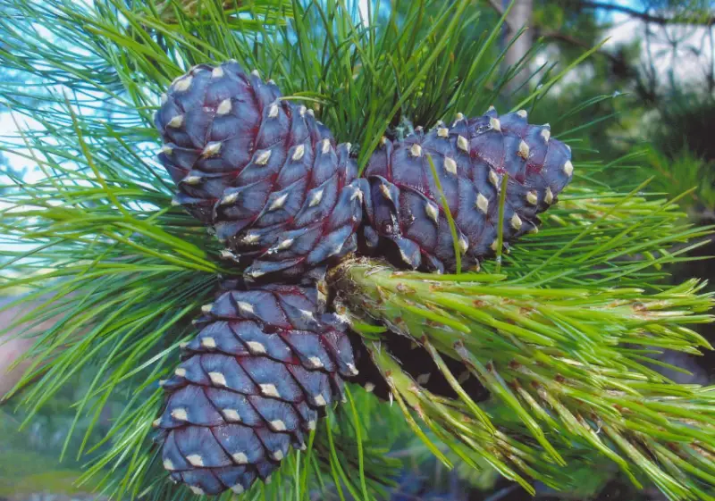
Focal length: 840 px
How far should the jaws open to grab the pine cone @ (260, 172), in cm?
4.4 cm or so.
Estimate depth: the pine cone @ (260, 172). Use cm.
Close to 24.2 cm.
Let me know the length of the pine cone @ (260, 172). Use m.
Looks like 0.070 m.
